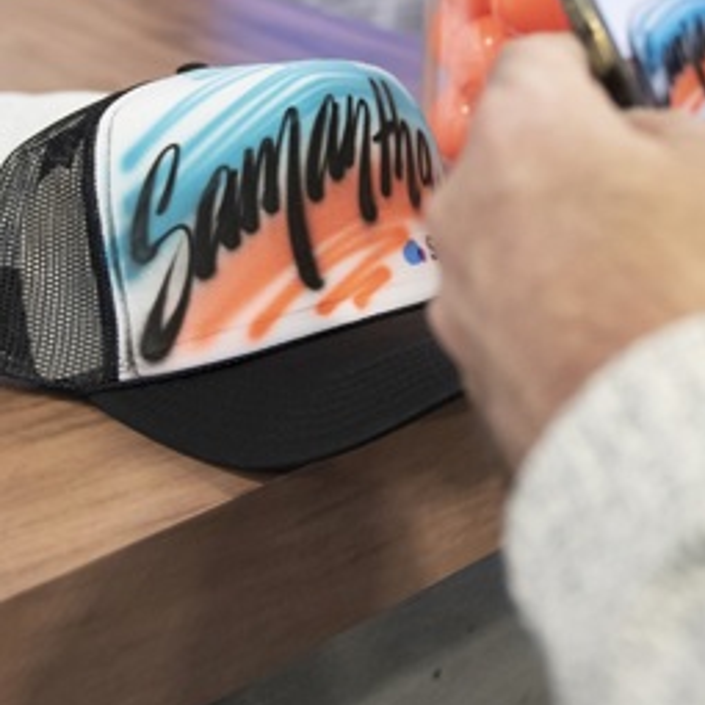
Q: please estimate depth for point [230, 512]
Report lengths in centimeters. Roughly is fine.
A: 107
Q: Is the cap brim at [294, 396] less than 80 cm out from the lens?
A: no
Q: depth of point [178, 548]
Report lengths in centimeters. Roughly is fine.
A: 106
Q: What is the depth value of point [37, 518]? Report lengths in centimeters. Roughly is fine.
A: 106
